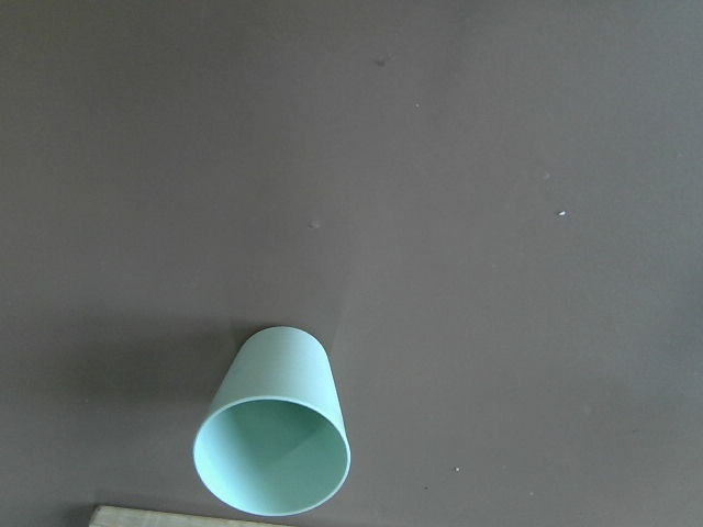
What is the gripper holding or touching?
No gripper is visible in the photo, and nothing can be seen being held or touched.
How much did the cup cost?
The photo can't show what the cup cost, so I can't tell.
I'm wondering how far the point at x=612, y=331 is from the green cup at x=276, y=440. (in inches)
8.8 inches
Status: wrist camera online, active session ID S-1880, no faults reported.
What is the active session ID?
The active session ID is S-1880.
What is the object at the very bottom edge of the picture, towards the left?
It is a light brown, straight-edged piece that looks like wood, only partly in view.
